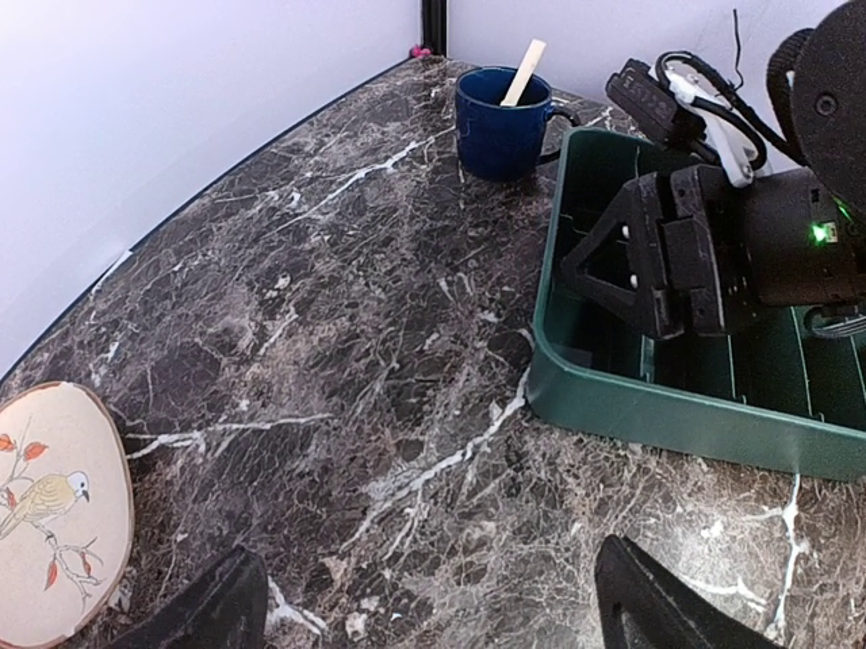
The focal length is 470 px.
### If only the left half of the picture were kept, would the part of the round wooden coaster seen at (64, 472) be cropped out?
No.

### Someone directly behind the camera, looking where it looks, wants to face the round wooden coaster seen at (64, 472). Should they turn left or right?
Left.

